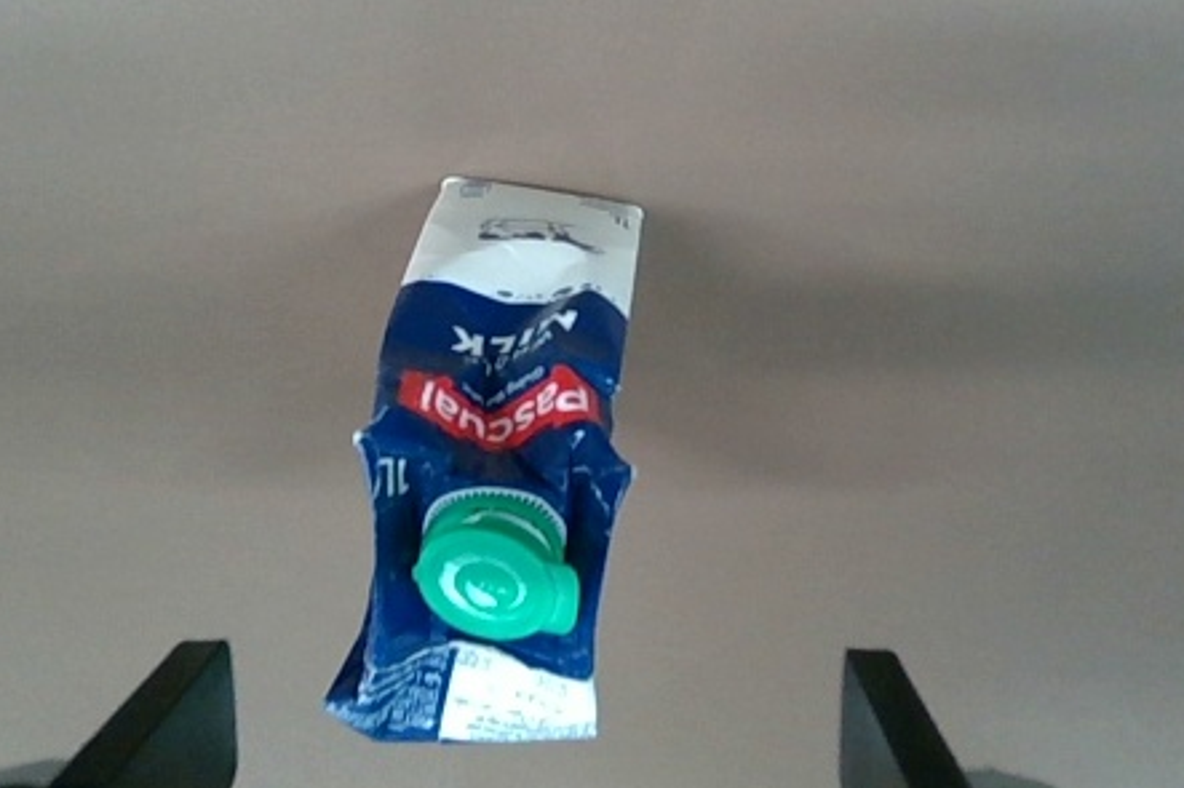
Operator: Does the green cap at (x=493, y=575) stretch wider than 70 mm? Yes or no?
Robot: No
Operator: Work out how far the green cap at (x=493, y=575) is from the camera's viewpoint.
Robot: About 211 mm
